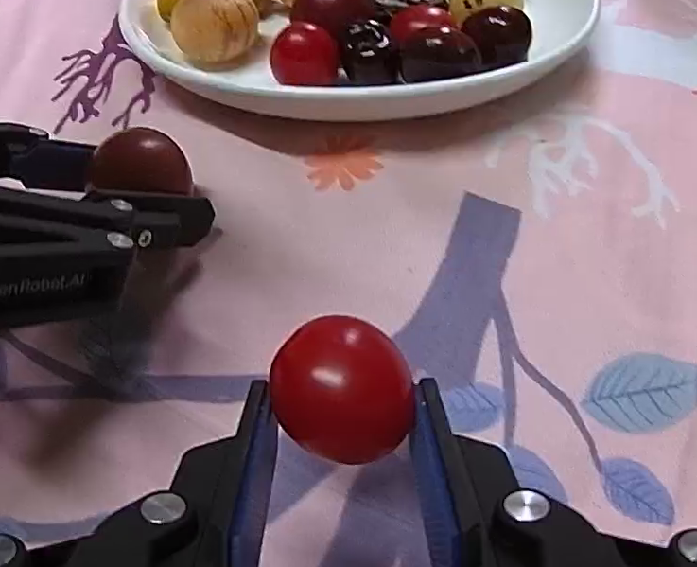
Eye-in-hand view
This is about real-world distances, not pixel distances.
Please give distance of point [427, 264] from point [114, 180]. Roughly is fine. 112 millimeters
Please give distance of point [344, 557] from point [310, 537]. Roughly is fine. 11 millimeters
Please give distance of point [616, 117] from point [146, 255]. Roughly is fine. 209 millimeters
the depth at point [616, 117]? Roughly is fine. 236 millimeters
